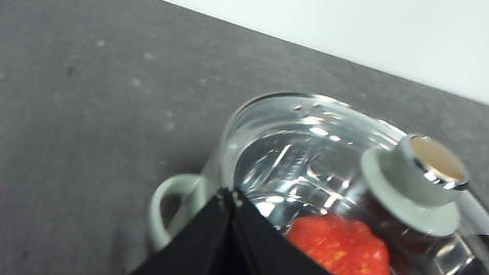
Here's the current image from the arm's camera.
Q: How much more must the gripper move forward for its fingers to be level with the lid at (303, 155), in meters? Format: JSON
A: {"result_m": 0.233}
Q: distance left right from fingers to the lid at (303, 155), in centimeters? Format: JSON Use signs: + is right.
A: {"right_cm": 6.2}
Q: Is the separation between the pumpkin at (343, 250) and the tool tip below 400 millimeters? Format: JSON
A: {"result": true}
